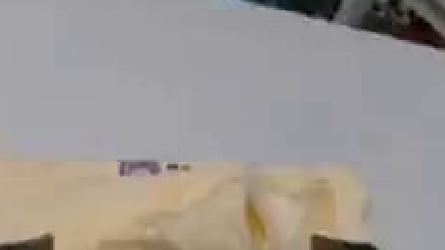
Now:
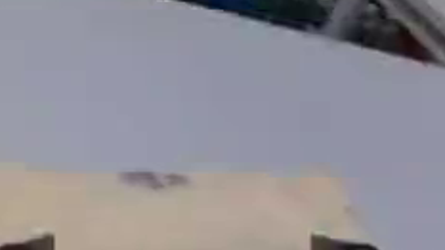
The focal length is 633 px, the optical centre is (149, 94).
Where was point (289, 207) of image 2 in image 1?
[300, 200]
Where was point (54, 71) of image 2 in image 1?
[50, 56]
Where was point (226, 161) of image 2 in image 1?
[233, 151]
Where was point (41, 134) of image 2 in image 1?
[34, 122]
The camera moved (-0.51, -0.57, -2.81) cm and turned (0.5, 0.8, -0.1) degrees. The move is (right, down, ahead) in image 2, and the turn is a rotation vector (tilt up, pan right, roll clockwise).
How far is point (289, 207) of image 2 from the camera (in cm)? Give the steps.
Match in image 1: (300, 200)
Lens distortion: small
Corrected for the turn = (300, 200) rotated by (-0.5, -0.8, 0.1) degrees = (291, 206)
Disparity in x = 291 - 289 = 2 px, too small to triangulate
Estimated depth: about 43.6 cm
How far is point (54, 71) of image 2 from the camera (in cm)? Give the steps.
Match in image 1: (50, 56)
Lens distortion: small
Corrected for the turn = (50, 56) rotated by (-0.5, -0.8, 0.1) degrees = (41, 61)
Disparity in x = 41 - 54 = -13 px
Pixels from centre = 41 - 149 = -108 px
Depth = (focal length * move right - pixels from centre * move ahead) / disparity = (633 * (-0.51) - (-108) * (-2.81)) / (-13) = (-322.83 - 303.48) / (-13) = -626.31 / (-13) = 48.2 cm
